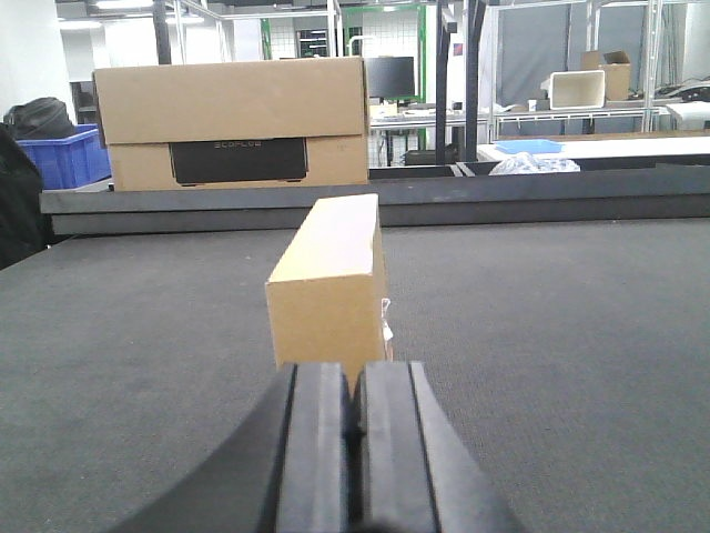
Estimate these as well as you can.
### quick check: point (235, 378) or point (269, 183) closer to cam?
Point (235, 378), I think.

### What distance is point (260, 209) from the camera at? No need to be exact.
I'd say 100cm.

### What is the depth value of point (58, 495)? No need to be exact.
Roughly 36cm from the viewpoint.

